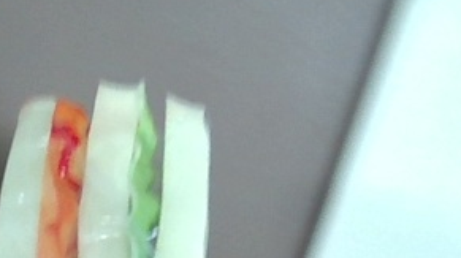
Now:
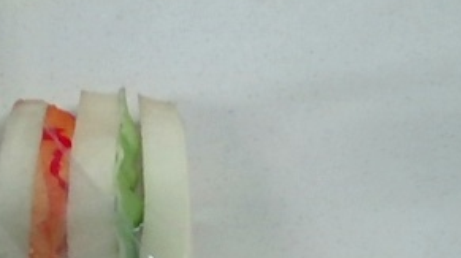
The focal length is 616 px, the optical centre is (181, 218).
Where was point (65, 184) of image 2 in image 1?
moved
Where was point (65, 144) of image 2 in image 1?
moved
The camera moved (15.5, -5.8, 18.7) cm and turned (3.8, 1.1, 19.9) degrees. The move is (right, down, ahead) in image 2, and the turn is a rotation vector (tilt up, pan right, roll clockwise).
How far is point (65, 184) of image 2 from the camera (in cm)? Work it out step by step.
In image 1: it moved, so can't triangulate
Depth by eye ≈ 14.3 cm
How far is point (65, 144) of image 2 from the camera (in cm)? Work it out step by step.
In image 1: it moved, so can't triangulate
Depth by eye ≈ 14.9 cm
